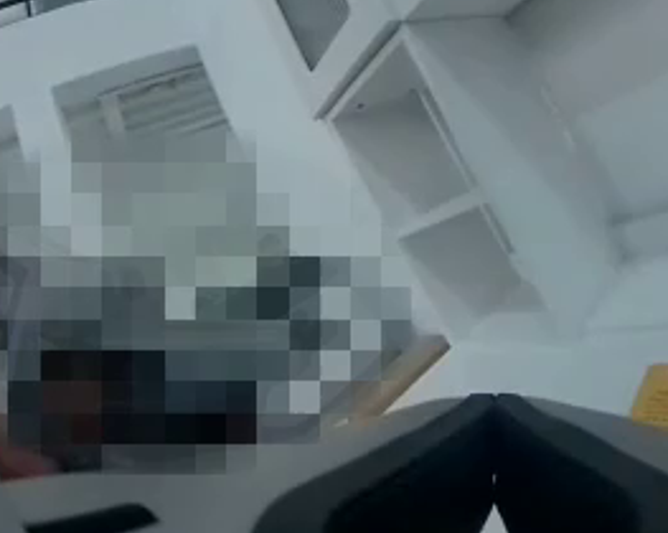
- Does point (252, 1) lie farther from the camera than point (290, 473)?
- Yes.
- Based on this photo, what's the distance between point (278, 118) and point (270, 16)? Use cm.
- Approx. 86.9 cm.
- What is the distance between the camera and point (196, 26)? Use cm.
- Approx. 193.0 cm.
